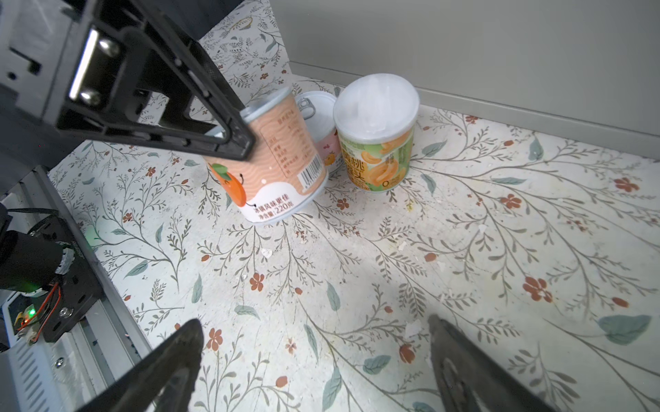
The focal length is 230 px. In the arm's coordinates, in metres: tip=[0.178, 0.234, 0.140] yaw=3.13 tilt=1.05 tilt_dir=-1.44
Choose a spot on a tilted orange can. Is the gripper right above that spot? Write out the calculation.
Tilted orange can: pixel (282, 167)
Where the gripper would land: (351, 344)
Offset right in the picture ≈ -0.020 m
Offset up in the picture ≈ 0.084 m
Picture right, in the arm's axes = (cos(yaw), sin(yaw)) = (cos(3.13), sin(3.13)) = (-1.000, 0.012)
Picture up, in the arm's axes = (-sin(yaw), cos(yaw)) = (-0.012, -1.000)
Move = offset right × picture right + offset up × picture up = -0.020 × (-1.000, 0.012) + 0.084 × (-0.012, -1.000) = (0.019, -0.084) m
New position = tip + move = (0.178, 0.234) + (0.019, -0.084) = (0.197, 0.150) m
Length of the move = √(0.019² + (-0.084)²) = 0.086 m
Lined up (within 0.02 m)? 0.086 ≥ 0.02, so no
